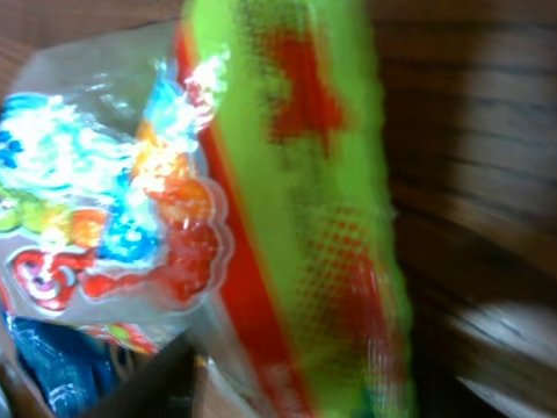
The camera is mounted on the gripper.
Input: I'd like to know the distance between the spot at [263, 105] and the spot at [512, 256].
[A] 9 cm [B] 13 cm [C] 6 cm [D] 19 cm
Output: [C]
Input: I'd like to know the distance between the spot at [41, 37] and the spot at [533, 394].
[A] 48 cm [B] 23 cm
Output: [B]
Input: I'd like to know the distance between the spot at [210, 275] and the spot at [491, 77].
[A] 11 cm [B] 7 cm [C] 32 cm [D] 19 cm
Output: [B]
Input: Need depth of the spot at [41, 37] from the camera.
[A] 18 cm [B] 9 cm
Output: [A]
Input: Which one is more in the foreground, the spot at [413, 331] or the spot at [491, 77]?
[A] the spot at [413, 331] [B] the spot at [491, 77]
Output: [B]
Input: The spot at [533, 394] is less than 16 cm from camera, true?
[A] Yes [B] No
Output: [A]
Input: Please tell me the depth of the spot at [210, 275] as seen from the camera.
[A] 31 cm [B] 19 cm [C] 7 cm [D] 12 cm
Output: [C]
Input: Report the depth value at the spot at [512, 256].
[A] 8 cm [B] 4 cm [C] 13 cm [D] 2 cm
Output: [A]
